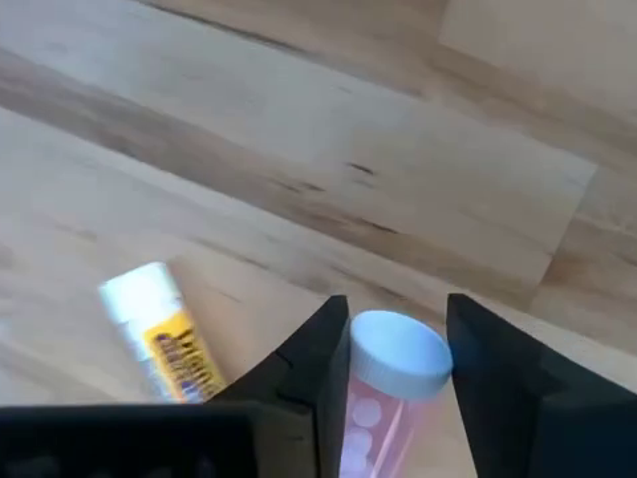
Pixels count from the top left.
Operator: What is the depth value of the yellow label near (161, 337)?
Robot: around 133 mm
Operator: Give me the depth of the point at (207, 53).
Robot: around 125 mm
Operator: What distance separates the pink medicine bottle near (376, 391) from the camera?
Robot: around 101 mm
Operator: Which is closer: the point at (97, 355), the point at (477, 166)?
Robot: the point at (477, 166)
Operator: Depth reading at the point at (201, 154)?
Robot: around 132 mm
